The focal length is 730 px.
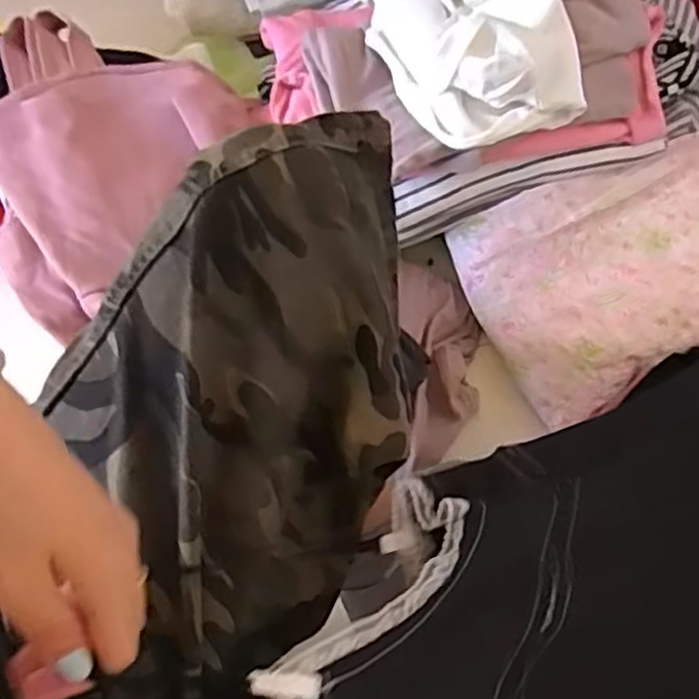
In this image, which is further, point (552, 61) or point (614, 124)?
point (614, 124)

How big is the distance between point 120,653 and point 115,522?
0.176ft

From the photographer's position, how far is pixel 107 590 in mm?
293

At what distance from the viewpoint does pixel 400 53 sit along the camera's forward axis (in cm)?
70.1

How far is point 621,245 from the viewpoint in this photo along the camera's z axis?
0.703 metres

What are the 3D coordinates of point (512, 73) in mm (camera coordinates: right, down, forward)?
(131, -212, 591)

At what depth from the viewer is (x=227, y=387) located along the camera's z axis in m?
0.432

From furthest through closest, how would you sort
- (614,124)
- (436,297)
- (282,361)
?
(436,297), (614,124), (282,361)

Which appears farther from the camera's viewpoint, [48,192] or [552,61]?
[48,192]

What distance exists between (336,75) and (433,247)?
200 millimetres

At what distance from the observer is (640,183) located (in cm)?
69.6

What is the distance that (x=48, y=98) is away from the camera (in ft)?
2.318

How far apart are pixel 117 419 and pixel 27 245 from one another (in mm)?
291

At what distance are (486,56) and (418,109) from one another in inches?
3.02

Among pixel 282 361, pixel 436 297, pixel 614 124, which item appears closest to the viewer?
pixel 282 361

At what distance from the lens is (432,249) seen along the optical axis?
80.9 centimetres

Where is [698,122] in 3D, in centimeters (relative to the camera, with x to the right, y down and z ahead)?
(34.7, -22.2, 71.9)

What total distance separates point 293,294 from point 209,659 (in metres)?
0.222

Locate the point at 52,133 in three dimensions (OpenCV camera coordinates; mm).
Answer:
(-247, -178, 695)

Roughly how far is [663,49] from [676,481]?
419 millimetres

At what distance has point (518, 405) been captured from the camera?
759 millimetres

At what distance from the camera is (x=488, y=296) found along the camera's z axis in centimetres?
72.8

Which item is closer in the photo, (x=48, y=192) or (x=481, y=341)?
(x=48, y=192)
